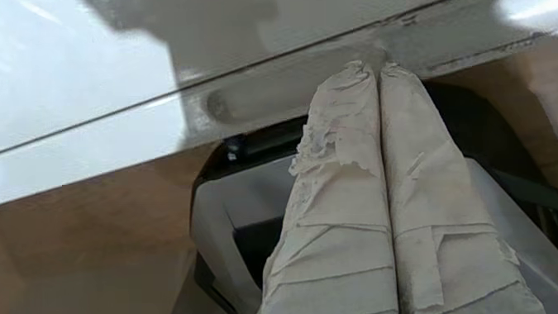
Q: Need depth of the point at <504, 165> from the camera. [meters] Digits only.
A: 0.642
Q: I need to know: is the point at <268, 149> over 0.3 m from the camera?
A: yes
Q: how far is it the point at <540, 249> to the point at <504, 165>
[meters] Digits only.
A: 0.123
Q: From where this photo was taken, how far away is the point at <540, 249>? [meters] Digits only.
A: 0.664
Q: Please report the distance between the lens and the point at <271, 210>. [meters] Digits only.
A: 0.717
